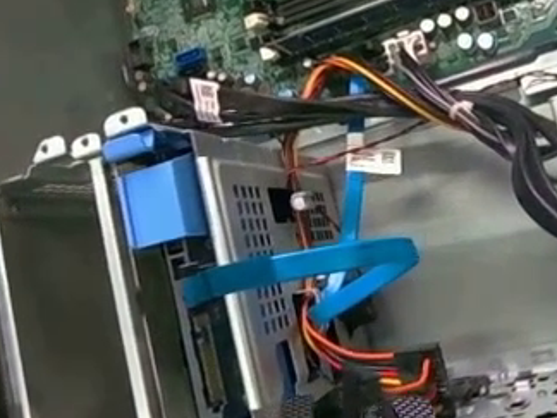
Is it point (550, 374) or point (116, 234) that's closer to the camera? point (116, 234)
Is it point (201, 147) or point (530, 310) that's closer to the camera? point (201, 147)
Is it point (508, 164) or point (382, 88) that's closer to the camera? point (382, 88)
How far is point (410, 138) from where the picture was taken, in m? 0.361
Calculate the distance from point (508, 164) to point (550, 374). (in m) 0.103
